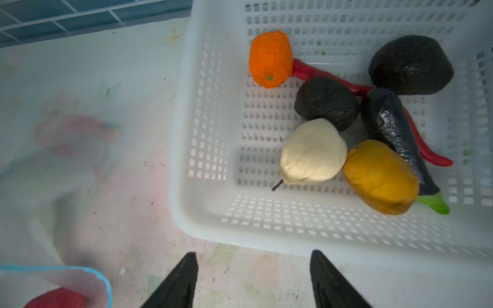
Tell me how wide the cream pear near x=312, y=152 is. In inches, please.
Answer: A grasp on the cream pear near x=312, y=152 requires a jaw opening of about 2.9 in.
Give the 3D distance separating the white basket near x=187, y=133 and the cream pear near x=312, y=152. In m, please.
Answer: As the crow flies, the white basket near x=187, y=133 to the cream pear near x=312, y=152 is 0.133 m.
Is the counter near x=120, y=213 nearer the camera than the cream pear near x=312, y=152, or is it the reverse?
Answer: Looking at the counter near x=120, y=213 and the cream pear near x=312, y=152, what sits nearer the lens is the cream pear.
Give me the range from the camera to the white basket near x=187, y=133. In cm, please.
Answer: The white basket near x=187, y=133 lies at roughly 17.4 cm from the camera.
